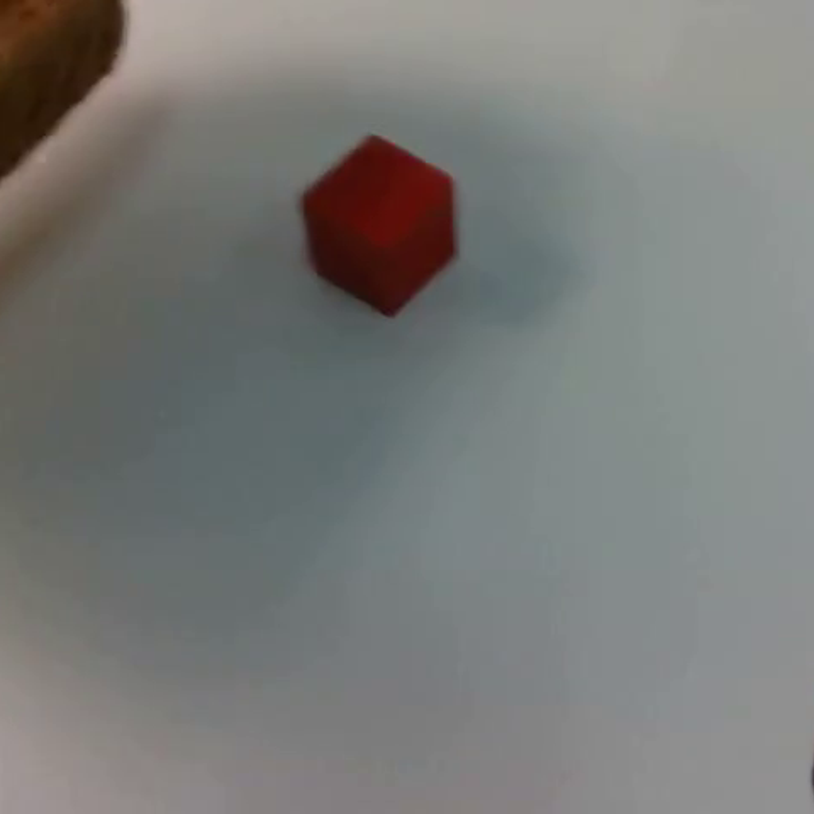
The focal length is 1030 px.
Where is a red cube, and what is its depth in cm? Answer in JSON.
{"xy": [380, 211], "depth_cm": 45.1}
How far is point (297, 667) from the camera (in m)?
0.386
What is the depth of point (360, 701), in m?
0.378
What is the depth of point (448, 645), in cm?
38.9
